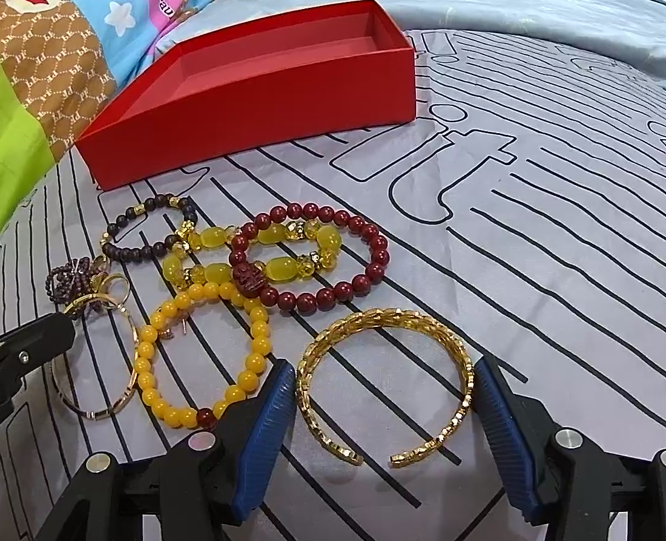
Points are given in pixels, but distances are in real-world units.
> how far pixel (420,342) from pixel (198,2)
84.9 centimetres
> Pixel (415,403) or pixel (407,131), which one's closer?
pixel (415,403)
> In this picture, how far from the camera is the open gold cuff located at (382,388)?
12.3 centimetres
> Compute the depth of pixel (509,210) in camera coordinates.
16.2 centimetres
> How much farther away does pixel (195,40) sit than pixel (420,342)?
24.4 centimetres
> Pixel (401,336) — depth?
13.4 centimetres
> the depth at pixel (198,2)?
62.4 centimetres
